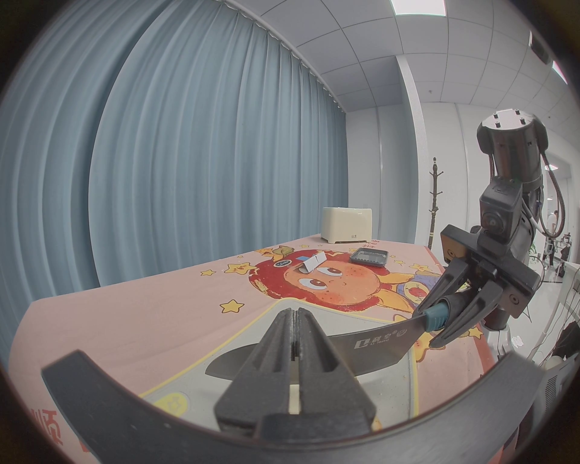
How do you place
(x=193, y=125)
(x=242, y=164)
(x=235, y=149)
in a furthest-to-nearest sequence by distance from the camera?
(x=242, y=164) → (x=235, y=149) → (x=193, y=125)

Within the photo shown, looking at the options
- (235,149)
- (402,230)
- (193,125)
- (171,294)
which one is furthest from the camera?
(402,230)

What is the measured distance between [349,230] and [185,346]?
67.3 cm

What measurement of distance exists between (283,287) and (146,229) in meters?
0.78

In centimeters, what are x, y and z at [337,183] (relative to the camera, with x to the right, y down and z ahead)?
(76.0, -74.3, 231.7)

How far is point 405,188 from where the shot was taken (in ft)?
6.86

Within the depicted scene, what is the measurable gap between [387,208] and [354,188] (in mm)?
668

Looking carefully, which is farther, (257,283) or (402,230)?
(402,230)

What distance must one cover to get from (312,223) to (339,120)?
2005 mm

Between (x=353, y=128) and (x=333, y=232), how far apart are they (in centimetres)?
284.3

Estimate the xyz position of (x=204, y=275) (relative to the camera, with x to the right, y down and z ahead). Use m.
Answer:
(-0.192, 0.099, 0.329)

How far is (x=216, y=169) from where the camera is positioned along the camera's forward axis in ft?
2.89

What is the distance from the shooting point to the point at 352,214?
0.66 metres

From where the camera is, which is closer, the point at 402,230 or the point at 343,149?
the point at 402,230

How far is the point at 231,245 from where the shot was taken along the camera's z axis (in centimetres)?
101.8

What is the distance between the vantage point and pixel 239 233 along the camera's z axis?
3.470ft

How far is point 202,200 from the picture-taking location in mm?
836

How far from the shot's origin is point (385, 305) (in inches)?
8.67

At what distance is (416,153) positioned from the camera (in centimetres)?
126.0

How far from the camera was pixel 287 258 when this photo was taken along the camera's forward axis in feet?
1.54

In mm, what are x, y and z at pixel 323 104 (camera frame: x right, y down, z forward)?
(493, -1800, 1815)

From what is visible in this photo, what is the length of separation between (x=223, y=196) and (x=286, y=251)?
0.64 m

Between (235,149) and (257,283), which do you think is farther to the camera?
(235,149)
